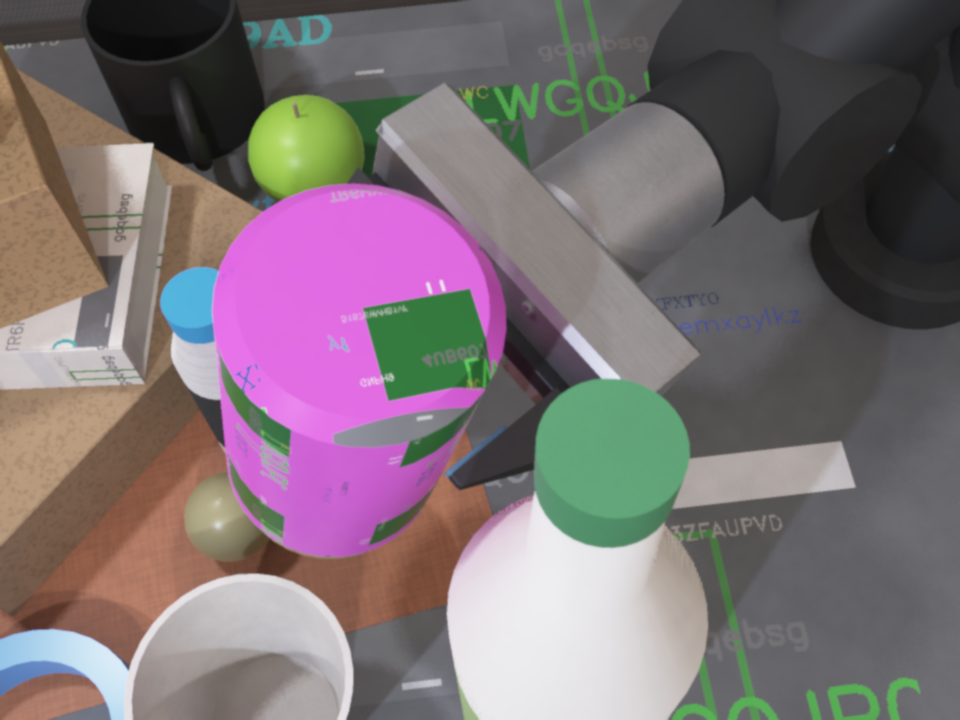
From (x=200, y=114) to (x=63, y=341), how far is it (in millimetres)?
188

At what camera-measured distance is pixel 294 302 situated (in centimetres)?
27.7

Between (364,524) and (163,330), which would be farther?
(163,330)

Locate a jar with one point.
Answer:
(350, 362)

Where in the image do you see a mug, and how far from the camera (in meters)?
(181, 79), 0.566 meters

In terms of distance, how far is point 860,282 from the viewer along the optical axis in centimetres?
54.4

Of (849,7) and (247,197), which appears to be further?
(247,197)

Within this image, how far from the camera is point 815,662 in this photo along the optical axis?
47.6cm

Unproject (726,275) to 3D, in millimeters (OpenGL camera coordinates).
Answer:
(138, 47, -581)

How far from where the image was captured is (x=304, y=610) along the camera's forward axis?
430 mm

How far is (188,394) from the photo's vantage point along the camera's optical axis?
20.76 inches

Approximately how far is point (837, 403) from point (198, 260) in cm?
33.9

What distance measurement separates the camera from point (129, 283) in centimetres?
48.1

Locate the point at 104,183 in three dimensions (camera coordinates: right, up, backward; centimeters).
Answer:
(-18.5, 8.7, -51.0)

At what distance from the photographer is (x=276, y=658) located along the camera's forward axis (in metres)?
0.477

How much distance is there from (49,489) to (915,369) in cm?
43.7

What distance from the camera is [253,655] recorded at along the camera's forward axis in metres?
0.472

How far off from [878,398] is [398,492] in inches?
12.66
